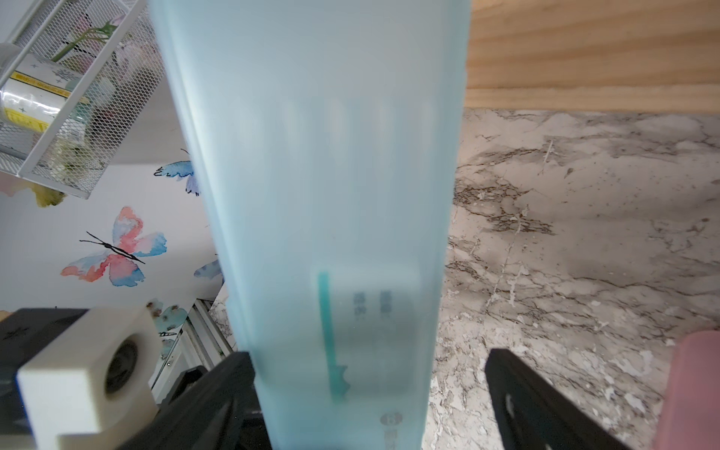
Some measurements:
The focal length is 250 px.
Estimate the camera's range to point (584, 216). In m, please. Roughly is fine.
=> 0.27
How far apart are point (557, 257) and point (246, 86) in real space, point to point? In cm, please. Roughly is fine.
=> 32
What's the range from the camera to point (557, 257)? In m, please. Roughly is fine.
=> 0.27
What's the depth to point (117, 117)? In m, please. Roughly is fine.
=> 0.32
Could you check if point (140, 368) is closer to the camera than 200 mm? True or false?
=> true
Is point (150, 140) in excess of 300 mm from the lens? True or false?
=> true
